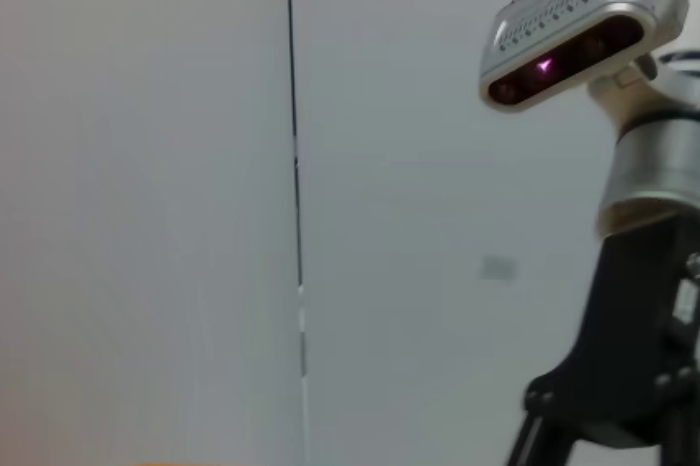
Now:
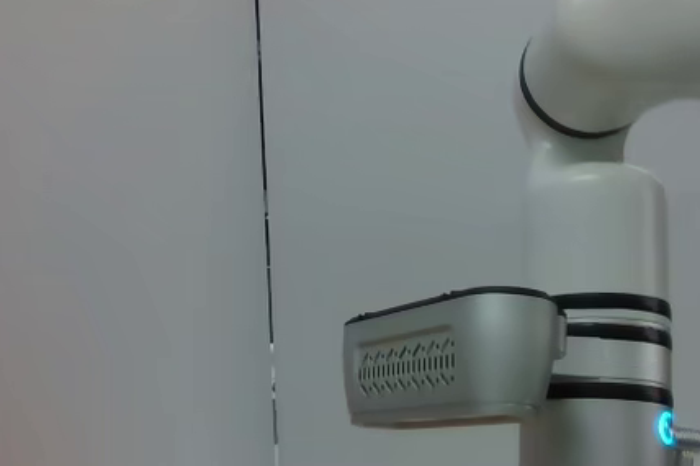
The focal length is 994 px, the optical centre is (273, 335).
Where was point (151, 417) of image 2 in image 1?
[179, 344]
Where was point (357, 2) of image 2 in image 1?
out of view
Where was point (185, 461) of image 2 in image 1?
[213, 389]
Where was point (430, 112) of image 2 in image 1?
[465, 39]
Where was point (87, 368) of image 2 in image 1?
[116, 293]
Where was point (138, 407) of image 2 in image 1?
[166, 334]
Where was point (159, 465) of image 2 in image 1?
[187, 391]
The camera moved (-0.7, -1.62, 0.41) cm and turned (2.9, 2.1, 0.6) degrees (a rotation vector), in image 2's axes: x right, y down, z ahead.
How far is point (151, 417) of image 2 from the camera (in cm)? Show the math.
In image 1: (179, 344)
Lens distortion: small
Corrected for the turn = (179, 344) rotated by (-2.9, -2.1, -0.6) degrees = (142, 396)
Shift in y = 396 - 417 = -21 px
Pixels from centre = 396 - 335 = 61 px
Depth = (focal length * move down - pixels from centre * move ahead) / shift = (994 * (-1.62) - 61 * 0.41) / (-21) = (-1610.28 - 25.01) / (-21) = -1635.29 / (-21) = 77.9 cm
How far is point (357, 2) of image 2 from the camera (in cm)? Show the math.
In image 1: out of view, so can't triangulate
Depth by eye ~ 95.5 cm
